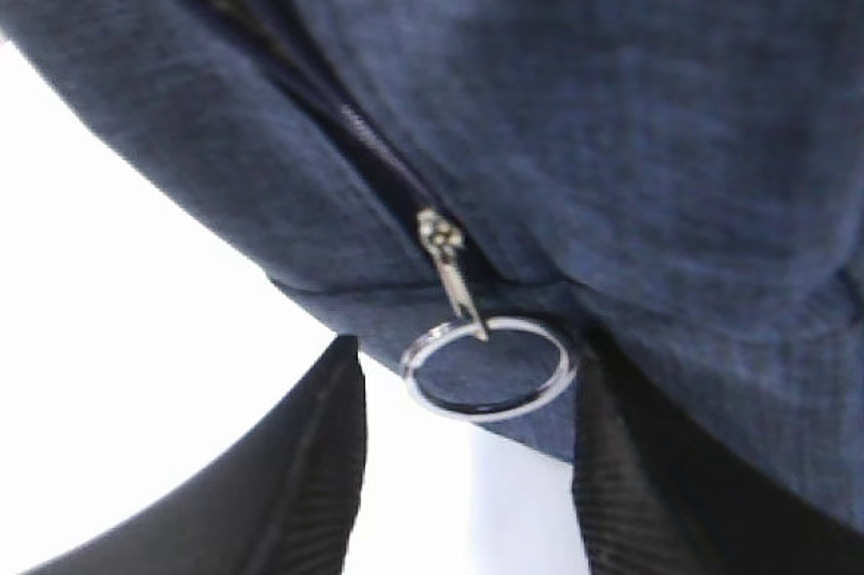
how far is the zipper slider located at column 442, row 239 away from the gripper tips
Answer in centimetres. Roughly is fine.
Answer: 3 cm
